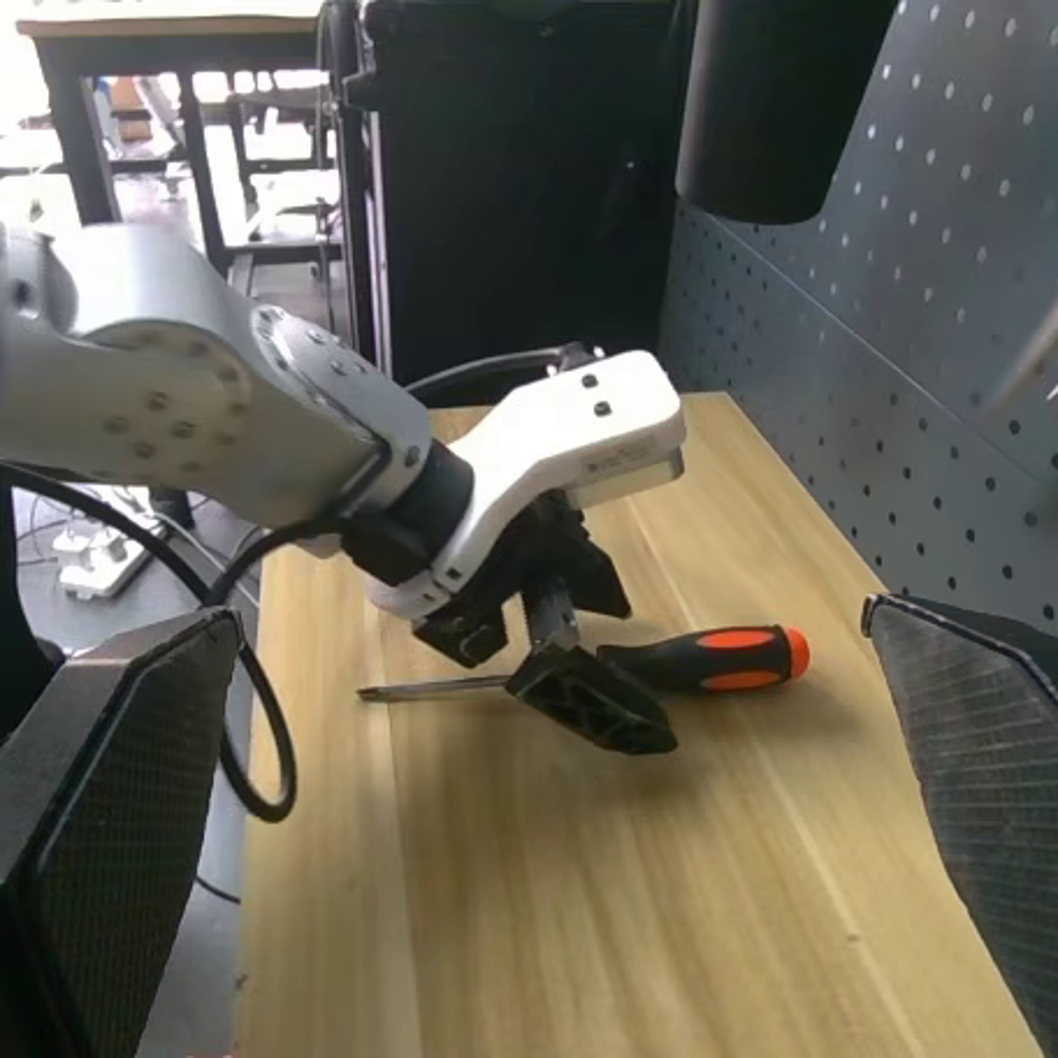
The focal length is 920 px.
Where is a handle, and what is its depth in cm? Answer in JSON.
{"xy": [727, 660], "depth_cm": 35.4}
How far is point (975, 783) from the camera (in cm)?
8.4
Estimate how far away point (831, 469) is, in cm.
46.1
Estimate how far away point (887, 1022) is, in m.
0.258
